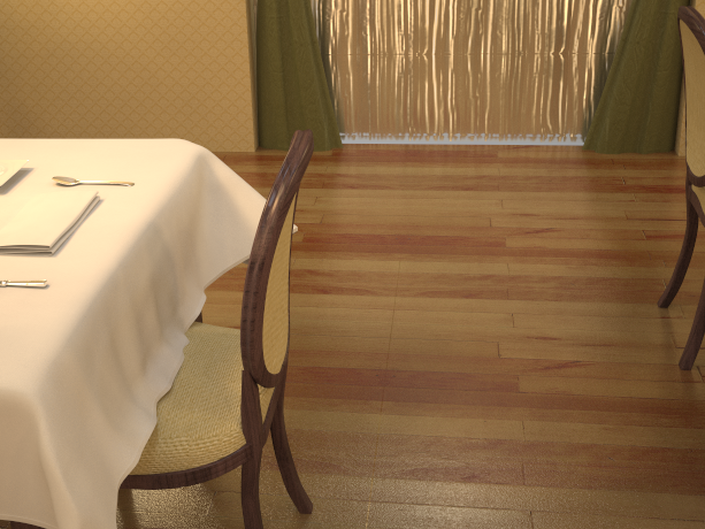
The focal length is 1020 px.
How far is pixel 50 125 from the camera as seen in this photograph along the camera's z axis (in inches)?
183

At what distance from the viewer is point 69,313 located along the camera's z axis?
5.36 feet

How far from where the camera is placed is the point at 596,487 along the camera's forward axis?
242 cm

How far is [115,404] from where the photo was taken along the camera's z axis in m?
1.71

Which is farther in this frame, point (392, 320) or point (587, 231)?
point (587, 231)

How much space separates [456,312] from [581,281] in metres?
0.47

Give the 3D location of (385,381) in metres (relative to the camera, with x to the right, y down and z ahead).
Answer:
(0.09, 0.32, 2.84)

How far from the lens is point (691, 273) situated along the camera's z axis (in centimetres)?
341

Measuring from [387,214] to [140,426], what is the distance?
2266 millimetres

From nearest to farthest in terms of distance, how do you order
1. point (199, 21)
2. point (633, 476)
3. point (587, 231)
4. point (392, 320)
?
point (633, 476) → point (392, 320) → point (587, 231) → point (199, 21)

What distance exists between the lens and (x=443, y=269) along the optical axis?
3471 mm

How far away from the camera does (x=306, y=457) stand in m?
2.53

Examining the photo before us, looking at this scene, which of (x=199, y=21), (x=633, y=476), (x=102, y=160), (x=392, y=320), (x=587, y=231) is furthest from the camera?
(x=199, y=21)

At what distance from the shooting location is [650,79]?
434 cm

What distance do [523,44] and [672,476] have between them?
8.14 ft

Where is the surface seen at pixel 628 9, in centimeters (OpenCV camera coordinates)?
(117, -108, 436)

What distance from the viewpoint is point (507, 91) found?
4.55 metres

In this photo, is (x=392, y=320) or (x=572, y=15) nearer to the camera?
(x=392, y=320)

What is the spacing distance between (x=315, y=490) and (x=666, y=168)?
251 cm

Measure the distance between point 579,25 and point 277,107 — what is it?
1349 millimetres

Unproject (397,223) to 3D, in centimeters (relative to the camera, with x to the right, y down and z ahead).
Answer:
(17, -15, 383)

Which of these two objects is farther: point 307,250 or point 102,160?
point 307,250

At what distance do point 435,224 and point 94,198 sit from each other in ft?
6.39
